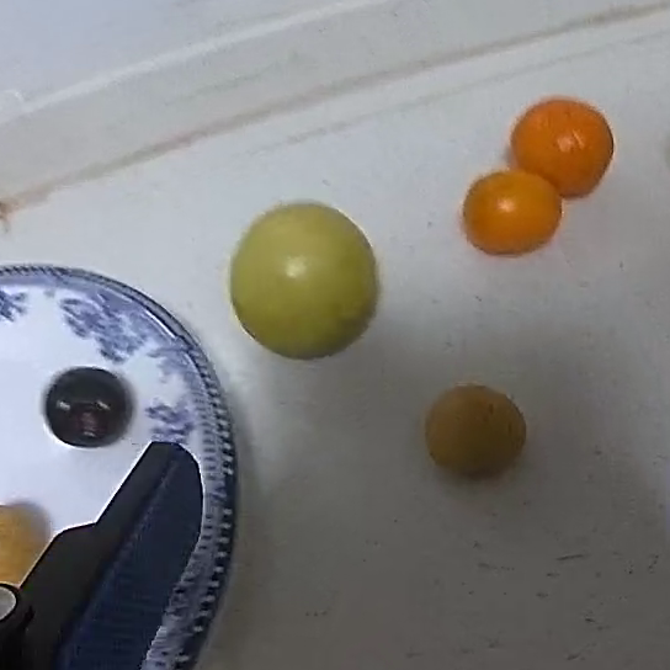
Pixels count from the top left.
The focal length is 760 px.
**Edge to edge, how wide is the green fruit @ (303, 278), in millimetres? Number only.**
48

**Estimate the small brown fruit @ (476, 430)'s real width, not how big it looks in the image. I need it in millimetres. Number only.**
28

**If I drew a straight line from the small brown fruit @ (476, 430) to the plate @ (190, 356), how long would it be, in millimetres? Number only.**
95

